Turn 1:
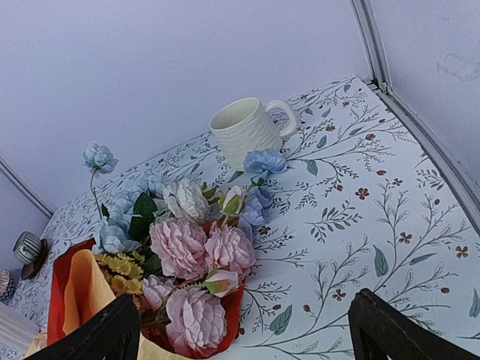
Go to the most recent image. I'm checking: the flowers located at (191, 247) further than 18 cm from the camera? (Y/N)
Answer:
Y.
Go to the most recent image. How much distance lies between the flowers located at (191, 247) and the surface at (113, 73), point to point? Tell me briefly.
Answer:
They're about 46.0 cm apart.
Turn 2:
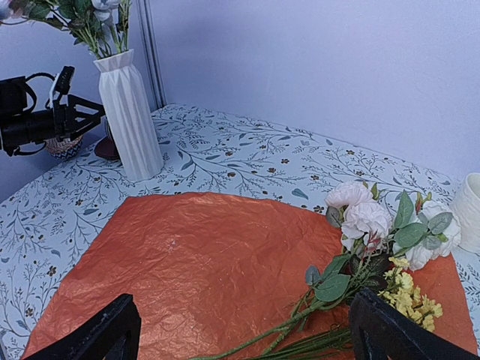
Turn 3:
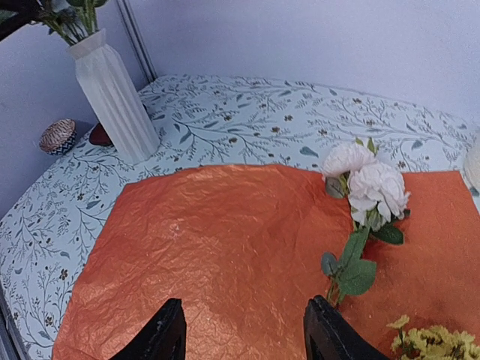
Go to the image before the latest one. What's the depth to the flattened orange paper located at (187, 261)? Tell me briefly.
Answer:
Close to 29.5 cm.
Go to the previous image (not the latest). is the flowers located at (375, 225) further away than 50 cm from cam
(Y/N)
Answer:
N.
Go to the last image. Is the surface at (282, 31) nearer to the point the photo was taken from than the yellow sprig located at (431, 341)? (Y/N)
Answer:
N.
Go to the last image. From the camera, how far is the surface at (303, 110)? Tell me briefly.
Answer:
Looks like 45.0 cm.
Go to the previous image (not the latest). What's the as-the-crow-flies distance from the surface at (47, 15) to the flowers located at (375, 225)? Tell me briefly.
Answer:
Roughly 56.0 cm in a straight line.
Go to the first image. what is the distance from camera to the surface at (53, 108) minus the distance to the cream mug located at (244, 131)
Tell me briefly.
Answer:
19.1 cm more distance.
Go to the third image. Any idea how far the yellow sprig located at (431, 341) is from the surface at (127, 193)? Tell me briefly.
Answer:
About 44.7 cm apart.
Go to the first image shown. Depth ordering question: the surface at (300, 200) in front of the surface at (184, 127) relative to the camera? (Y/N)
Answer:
Y.
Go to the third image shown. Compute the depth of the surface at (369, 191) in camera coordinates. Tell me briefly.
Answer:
Maybe 23.8 cm.
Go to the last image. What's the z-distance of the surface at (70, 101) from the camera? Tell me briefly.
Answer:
Around 58.7 cm.
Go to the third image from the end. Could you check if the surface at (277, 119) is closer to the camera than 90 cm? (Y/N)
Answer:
Y.
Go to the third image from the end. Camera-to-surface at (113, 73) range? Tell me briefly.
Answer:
49.8 cm.
